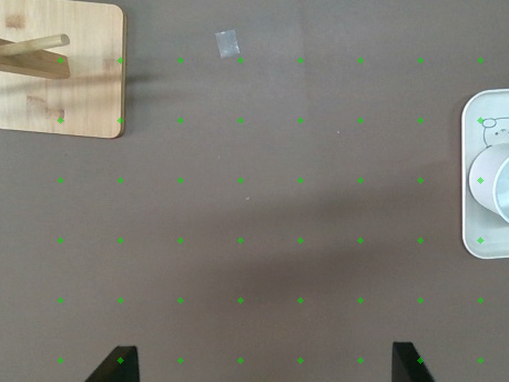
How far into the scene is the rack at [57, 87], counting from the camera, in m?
0.55m

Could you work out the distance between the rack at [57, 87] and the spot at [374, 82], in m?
0.39m

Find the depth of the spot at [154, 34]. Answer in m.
0.54m

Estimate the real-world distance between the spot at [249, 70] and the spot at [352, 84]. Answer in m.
0.13m

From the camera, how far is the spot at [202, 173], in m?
0.56m

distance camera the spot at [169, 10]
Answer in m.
0.53m

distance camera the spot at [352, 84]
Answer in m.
0.53m

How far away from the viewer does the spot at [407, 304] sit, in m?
0.57m

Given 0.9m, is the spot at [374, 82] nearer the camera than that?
Yes

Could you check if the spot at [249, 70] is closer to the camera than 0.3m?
No

